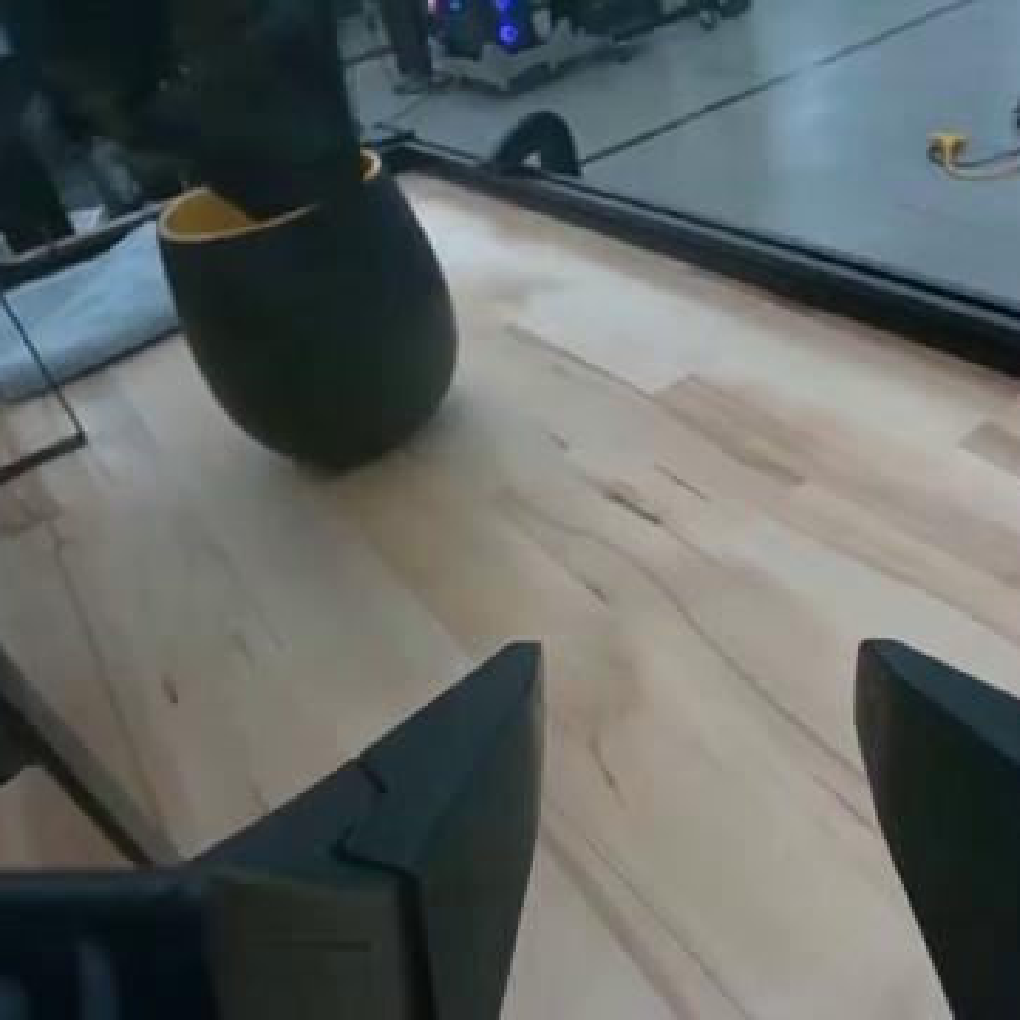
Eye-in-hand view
If the hand sits mid-frame, which side of it, right or left, has less room to spare because of the dark mug?
=> left
If this photo were flipped top to bottom, which half would the dark mug appear in, left or right?
=> left
